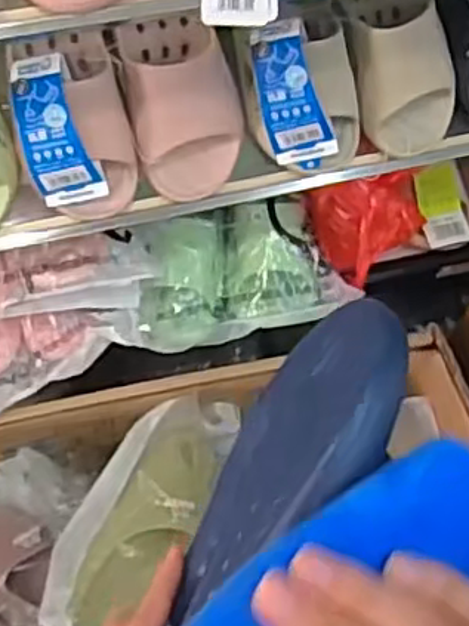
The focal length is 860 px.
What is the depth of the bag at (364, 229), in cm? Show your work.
Opposite edges: (315, 243), (423, 220)
Actual size ≈ 12.7 cm
Size in the image = √((423 − 315)² + (243 − 220)²) = 110 px
Depth = focal length × actual size / size in the image = 860 × 12.7 / 110 = 99.3 cm
